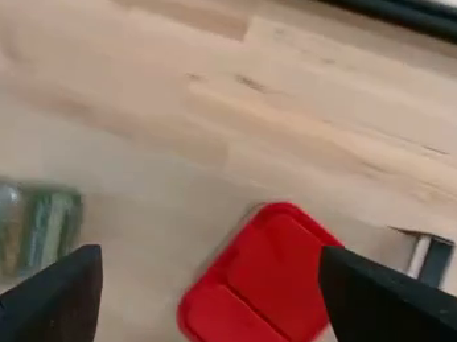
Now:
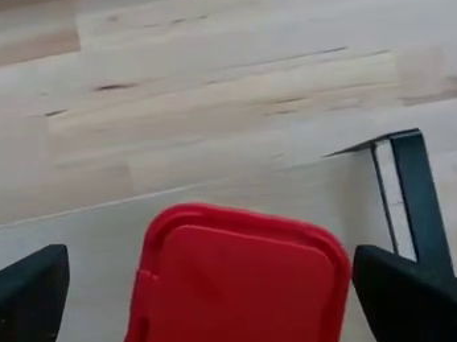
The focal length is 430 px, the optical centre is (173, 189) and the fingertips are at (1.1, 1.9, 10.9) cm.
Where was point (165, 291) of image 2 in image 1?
[257, 243]
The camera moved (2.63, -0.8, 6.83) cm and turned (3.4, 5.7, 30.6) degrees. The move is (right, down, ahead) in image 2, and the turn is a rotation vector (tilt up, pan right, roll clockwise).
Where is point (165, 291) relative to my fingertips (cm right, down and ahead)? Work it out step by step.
Match in image 1: (257, 243)
Lens distortion: small
With the camera's turn undone = (257, 243) rotated by (-3.4, -5.7, -30.6) degrees = (238, 228)
Parallax in x = 238 - 165 = 73 px
Pixels from centre = 238 - 173 = 65 px
Depth = (focal length * move right - pixels from centre * move ahead) / parallax = (430 * 2.63 - 65 * 6.83) / 73 = (1130.9 - 443.95) / 73 = 686.95 / 73 = 9.4 cm
Right of the camera = (x - centre x) * depth / focal length = (165 - 173) * 9.4 / 430 = -0.2 cm
Down from the camera = (y - centre y) * depth / focal length = (291 - 189) * 9.4 / 430 = 2.2 cm
Offset = (right, down, depth) - fingertips = (-0.2, 2.2, 9.4) - (1.1, 1.9, 10.9) = (-1.3, 0.3, -1.5) cm
If I closed now, would that point be between the fingertips? yes
